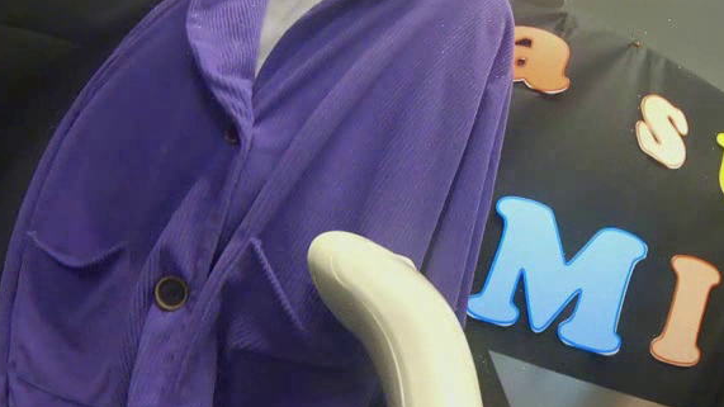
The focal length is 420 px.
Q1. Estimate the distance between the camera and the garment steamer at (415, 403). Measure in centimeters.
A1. about 10.5 cm

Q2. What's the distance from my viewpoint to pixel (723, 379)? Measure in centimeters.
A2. about 64.7 cm

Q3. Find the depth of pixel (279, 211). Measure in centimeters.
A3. about 24.0 cm

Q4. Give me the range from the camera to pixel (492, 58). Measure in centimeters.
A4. about 29.0 cm

